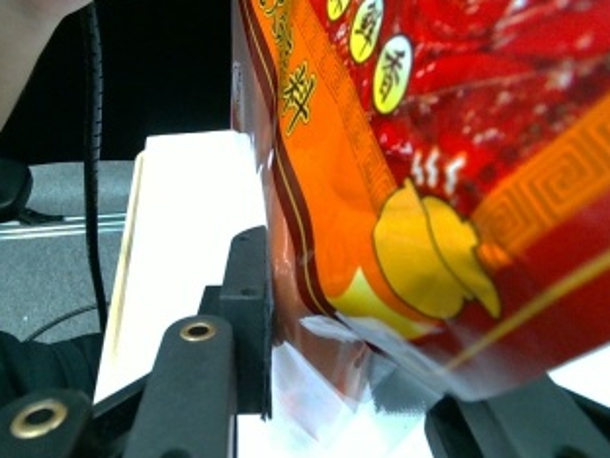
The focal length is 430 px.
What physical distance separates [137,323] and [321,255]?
0.866ft

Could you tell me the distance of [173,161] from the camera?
0.435m

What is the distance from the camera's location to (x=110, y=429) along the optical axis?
0.060 metres

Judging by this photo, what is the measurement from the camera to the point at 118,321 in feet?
0.955

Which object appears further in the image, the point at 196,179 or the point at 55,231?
the point at 55,231

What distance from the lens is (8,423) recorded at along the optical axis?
0.171ft

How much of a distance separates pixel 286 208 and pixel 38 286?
4.309 feet

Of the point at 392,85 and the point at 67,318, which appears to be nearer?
the point at 392,85

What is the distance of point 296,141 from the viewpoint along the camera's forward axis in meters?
0.070

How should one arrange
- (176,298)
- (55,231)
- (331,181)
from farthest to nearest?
(55,231)
(176,298)
(331,181)

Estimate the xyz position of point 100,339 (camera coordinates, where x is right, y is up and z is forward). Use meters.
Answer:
(-0.199, -0.108, 0.400)

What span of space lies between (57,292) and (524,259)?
51.73 inches

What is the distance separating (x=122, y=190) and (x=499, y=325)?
1.495 m

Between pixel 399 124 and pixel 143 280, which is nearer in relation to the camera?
pixel 399 124

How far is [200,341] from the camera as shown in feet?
0.225

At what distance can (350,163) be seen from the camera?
0.058 m

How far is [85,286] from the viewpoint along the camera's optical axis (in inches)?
45.42

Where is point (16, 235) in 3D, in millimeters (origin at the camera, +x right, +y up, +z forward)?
(-904, -21, 1269)

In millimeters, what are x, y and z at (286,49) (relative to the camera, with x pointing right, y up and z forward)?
(-3, 33, 78)

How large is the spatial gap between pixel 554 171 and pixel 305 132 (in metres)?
0.039

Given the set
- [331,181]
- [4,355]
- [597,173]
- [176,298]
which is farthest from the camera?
[4,355]

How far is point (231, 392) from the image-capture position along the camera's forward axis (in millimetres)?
62
